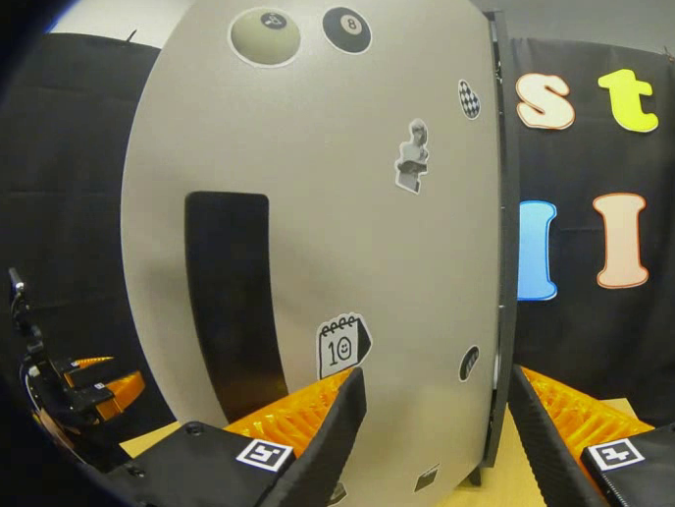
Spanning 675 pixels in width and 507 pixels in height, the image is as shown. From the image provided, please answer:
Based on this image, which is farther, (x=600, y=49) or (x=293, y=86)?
(x=600, y=49)

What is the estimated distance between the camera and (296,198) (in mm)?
162

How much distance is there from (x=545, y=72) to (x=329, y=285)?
1.019 m

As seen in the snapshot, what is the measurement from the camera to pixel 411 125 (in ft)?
0.692

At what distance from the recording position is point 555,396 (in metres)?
0.090

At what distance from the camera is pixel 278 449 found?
0.249 feet

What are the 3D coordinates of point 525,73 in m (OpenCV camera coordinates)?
(0.531, -0.651, 0.683)

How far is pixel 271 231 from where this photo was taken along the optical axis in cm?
15.5

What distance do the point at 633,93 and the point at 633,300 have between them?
749mm

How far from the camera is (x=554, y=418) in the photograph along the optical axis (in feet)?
0.254

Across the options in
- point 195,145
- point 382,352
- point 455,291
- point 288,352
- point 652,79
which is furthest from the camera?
point 652,79

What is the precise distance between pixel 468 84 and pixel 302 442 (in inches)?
13.52

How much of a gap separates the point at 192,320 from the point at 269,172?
0.088 meters

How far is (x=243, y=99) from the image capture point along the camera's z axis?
0.137 metres

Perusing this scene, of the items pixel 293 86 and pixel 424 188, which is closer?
pixel 293 86

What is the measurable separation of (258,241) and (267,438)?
0.324 feet

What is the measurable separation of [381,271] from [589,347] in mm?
823

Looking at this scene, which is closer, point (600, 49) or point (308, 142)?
point (308, 142)

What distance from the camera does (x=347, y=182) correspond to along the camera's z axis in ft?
0.597

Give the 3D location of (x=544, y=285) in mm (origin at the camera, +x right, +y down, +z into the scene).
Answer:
(522, 101, 665)

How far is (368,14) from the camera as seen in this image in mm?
172

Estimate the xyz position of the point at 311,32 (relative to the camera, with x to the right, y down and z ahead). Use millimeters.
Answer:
(-31, -153, 151)

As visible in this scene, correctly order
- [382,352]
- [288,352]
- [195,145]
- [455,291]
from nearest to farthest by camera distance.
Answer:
[195,145] → [288,352] → [382,352] → [455,291]
